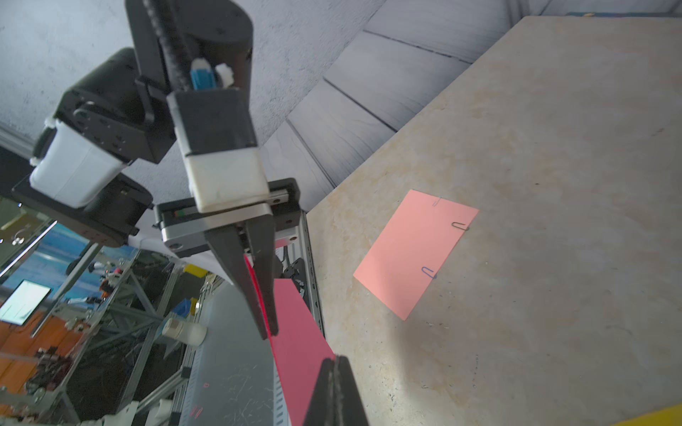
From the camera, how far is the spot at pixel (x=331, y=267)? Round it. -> 54 centimetres
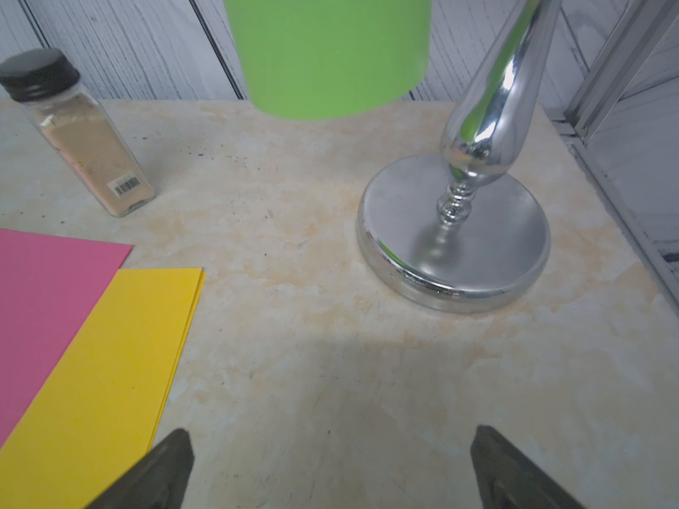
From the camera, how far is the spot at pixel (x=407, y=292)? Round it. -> 20 centimetres
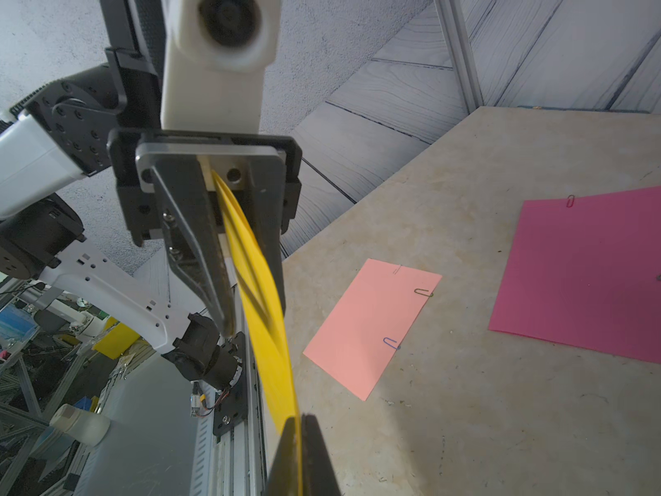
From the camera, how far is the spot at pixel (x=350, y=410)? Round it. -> 35 centimetres
